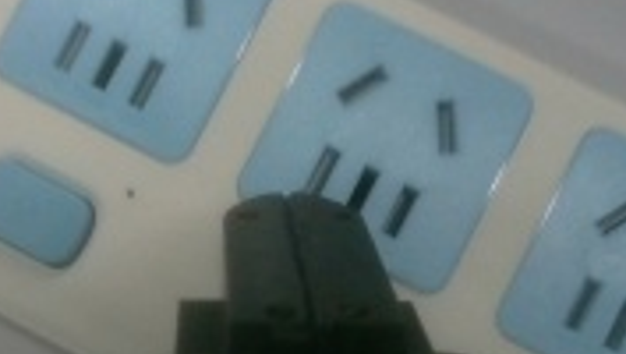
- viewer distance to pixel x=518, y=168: 11.6cm
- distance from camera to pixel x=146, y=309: 11.0cm
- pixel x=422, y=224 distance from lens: 11.4cm
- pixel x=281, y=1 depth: 11.6cm
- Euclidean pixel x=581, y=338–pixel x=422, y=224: 2.8cm
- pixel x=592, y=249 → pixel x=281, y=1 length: 5.8cm
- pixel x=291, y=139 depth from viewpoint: 11.4cm
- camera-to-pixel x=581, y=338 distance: 11.4cm
